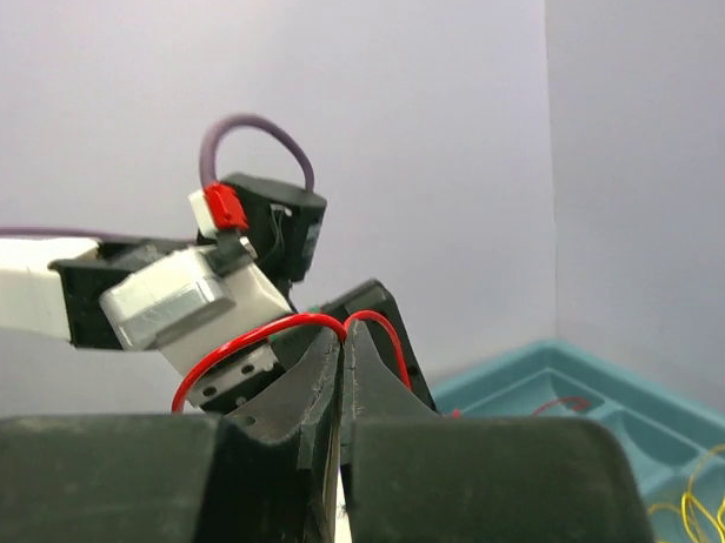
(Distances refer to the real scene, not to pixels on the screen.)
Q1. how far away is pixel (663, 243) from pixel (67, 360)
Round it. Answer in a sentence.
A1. Pixel (663, 243) lies at a distance from pixel (67, 360) of about 81 centimetres.

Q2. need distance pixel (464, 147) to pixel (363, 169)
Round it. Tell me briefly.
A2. Pixel (464, 147) and pixel (363, 169) are 16 centimetres apart.

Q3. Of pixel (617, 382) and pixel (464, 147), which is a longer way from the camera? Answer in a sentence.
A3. Out of pixel (617, 382) and pixel (464, 147), the one further from the camera is pixel (464, 147).

